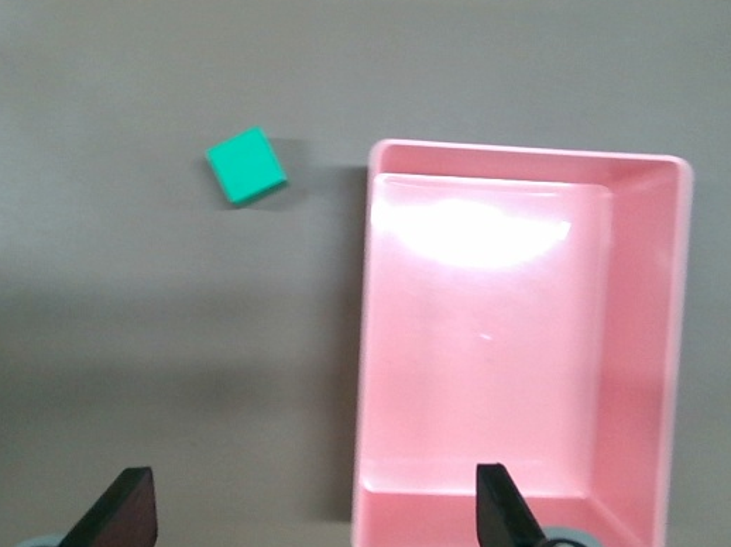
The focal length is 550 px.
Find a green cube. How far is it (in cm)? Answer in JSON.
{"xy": [246, 167], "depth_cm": 44.3}
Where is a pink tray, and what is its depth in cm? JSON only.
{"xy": [525, 268], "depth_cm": 50.7}
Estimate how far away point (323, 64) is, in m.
0.490
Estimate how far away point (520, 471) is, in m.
0.517
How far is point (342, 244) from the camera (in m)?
0.499
